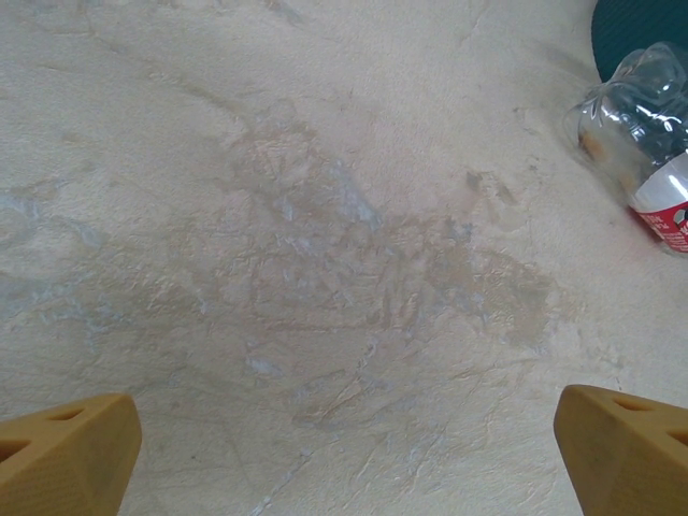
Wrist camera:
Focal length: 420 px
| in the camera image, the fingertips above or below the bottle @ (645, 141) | below |
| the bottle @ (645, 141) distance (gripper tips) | 214 mm |
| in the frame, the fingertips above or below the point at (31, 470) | above |
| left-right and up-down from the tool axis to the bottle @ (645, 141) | right: 153 mm; up: 32 mm |
